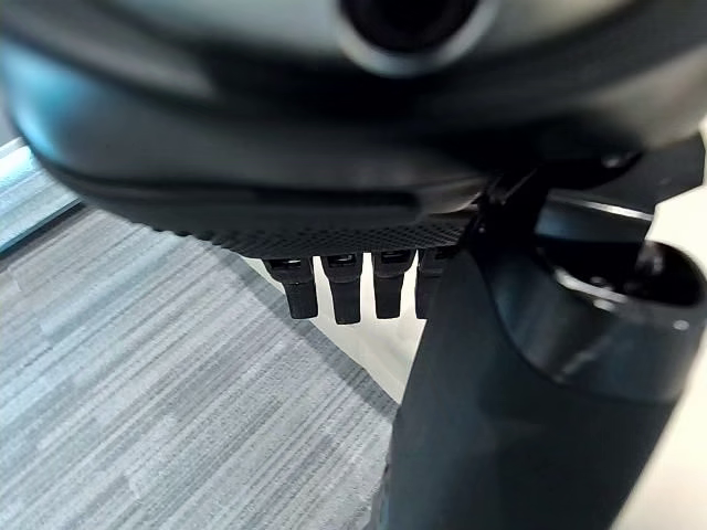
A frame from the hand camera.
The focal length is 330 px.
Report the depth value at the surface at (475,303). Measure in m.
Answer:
0.063 m
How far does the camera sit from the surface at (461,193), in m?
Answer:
0.064 m
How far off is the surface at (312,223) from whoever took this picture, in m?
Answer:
0.073 m
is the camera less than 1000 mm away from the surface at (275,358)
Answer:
Yep
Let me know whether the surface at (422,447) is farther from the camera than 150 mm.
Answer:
Nope
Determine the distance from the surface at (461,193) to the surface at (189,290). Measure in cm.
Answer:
89.2 cm
